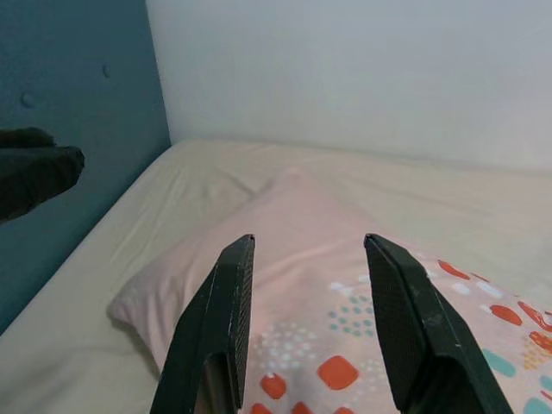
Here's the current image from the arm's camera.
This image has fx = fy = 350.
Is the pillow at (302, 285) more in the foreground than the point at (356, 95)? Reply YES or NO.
YES
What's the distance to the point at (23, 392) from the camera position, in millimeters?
458 millimeters
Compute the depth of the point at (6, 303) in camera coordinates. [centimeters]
56 centimeters
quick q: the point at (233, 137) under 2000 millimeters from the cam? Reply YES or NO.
YES
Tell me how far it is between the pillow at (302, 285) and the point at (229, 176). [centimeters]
52 centimeters
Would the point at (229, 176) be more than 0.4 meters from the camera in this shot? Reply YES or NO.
YES
